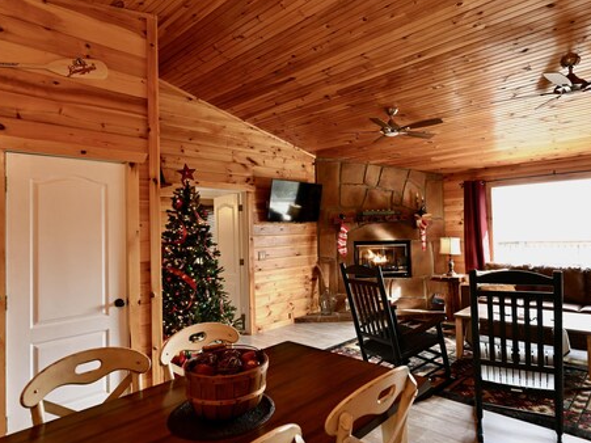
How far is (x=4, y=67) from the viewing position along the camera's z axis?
249 centimetres

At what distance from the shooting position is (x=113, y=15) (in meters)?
2.93

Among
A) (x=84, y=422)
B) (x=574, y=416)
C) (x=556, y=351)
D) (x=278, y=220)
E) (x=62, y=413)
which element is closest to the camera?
(x=84, y=422)

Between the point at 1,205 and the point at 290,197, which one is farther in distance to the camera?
the point at 290,197

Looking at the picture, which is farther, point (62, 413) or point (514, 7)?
point (514, 7)

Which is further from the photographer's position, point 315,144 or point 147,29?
point 315,144

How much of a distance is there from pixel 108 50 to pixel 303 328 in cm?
417

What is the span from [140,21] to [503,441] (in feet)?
13.3

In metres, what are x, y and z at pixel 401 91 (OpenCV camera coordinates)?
(1.11, -1.36, 3.85)

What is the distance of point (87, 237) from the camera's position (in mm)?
2783

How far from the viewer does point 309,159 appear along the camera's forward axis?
613 cm

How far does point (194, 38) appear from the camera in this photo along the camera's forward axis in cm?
348

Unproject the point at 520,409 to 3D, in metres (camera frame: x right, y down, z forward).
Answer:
(1.72, 1.43, 2.78)

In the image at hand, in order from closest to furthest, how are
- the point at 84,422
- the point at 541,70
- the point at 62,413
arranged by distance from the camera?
the point at 84,422
the point at 62,413
the point at 541,70

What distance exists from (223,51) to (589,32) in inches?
119

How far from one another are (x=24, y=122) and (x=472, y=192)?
632 cm

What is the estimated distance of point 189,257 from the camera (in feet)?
12.2

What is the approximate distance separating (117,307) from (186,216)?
1.14m

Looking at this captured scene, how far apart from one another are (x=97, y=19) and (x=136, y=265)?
1.86 metres

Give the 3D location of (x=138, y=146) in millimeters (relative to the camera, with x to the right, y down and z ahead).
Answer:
(-1216, -589, 3003)

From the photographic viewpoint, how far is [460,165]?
20.9ft

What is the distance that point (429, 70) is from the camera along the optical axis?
3.42 meters

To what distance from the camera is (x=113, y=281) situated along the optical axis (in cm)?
288
